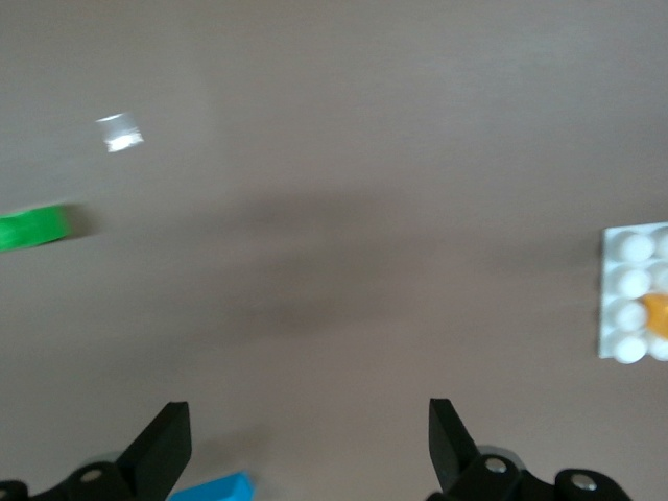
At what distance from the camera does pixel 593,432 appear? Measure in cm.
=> 41.3 centimeters.
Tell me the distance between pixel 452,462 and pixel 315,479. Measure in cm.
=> 39.2 centimeters.
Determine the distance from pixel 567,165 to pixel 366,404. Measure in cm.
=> 29.8 centimeters.
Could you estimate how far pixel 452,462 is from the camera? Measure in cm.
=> 11.8 centimeters.
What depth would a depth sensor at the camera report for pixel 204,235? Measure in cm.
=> 38.6 centimeters.
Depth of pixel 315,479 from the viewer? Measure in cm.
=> 45.5 centimeters.
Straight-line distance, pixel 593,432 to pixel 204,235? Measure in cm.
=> 44.1 centimeters.
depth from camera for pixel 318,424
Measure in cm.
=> 43.4 centimeters.
